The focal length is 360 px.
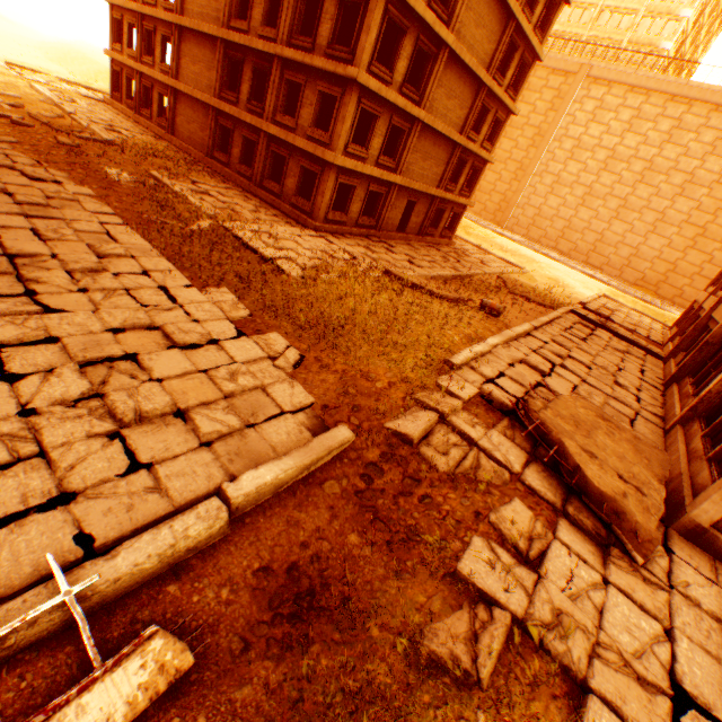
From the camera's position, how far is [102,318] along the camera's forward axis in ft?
23.5

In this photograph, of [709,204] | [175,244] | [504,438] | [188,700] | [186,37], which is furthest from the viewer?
[709,204]

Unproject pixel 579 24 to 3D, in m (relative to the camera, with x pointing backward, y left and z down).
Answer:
(-47.31, -28.61, -44.13)

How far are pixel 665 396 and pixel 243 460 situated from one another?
15.2 meters

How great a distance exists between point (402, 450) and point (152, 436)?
4.14m

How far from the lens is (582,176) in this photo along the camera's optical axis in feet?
140

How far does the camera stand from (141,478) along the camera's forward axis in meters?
4.78

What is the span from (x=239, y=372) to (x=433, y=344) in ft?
15.9

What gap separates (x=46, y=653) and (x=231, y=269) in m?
9.85

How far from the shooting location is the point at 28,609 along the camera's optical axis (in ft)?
10.7

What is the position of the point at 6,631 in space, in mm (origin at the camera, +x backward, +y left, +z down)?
(-3018, 2966, 2258)

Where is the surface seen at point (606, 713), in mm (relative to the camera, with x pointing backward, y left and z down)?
(-3600, -2447, 3515)

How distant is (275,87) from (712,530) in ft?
72.8

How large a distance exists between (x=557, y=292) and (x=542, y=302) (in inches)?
337

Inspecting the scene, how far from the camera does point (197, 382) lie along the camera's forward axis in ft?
21.7

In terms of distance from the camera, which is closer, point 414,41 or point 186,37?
point 414,41

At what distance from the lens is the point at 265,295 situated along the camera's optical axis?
420 inches

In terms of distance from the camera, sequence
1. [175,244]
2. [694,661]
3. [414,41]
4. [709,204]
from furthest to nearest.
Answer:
[709,204] > [414,41] > [175,244] > [694,661]

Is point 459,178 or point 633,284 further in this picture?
point 633,284

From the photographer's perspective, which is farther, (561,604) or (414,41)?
(414,41)

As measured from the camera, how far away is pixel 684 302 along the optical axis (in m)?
39.4

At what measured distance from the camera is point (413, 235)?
80.8 ft

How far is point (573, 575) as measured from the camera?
445 centimetres
